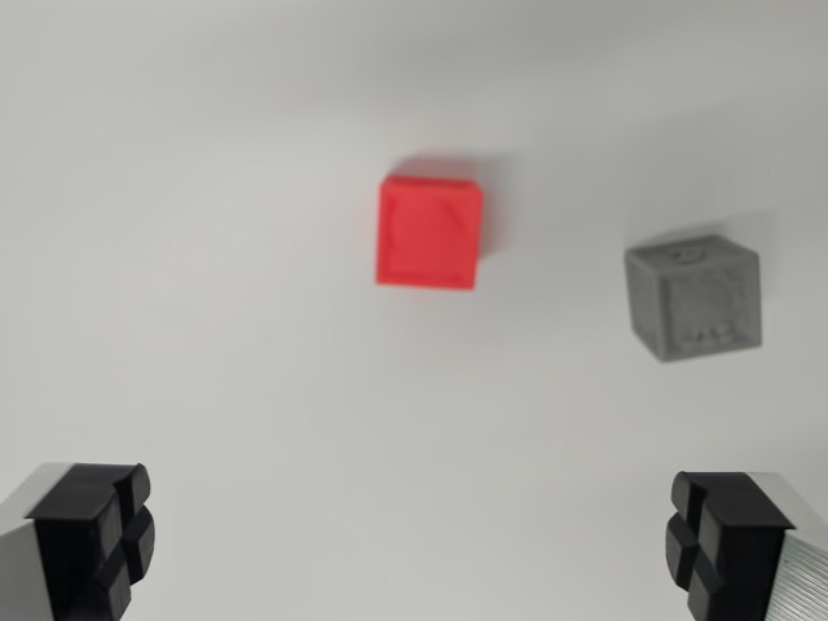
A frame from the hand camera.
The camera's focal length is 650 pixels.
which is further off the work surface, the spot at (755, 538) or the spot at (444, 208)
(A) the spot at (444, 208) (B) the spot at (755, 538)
B
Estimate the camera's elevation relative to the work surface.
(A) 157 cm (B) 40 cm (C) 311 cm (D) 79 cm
B
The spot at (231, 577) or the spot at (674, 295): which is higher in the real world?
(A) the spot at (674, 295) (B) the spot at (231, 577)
A
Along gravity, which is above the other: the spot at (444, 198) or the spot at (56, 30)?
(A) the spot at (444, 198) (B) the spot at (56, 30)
A
